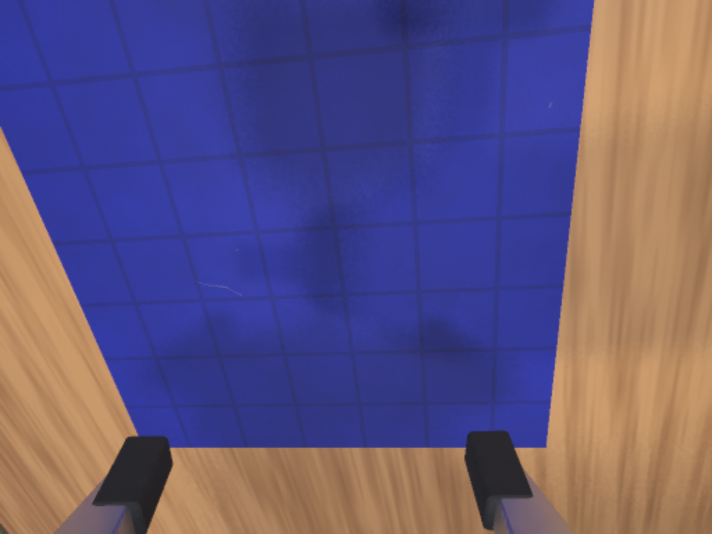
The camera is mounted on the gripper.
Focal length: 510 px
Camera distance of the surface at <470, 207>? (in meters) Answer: It's about 0.195 meters away.
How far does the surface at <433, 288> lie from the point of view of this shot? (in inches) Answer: The depth is 8.4 inches.
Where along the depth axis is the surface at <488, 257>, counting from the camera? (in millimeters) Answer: Somewhere near 205 millimeters.
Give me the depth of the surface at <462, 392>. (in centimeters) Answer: Close to 24.1 centimeters.
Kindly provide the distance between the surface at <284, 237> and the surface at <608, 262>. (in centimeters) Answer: Straight line: 12.9 centimeters.
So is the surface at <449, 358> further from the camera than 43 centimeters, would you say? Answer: No
